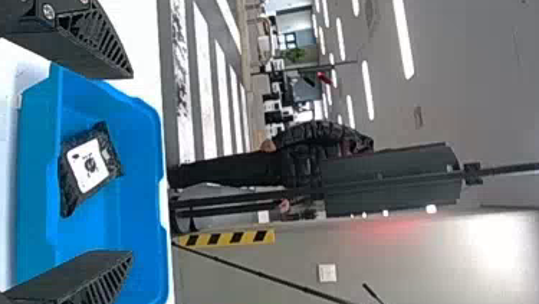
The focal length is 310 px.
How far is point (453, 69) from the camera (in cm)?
333.1
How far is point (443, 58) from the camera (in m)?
3.524
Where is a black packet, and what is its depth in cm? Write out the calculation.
Position in the image: (89, 163)
Opposite edges: (68, 141), (95, 192)
Size in pixels = sqrt((95 - 68)^2 + (192 - 141)^2) = 58 px
True size: about 7.4 cm
Depth = focal length * true size / size in pixels = 310 * 7.4 / 58 = 39.6 cm
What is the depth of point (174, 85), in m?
2.869
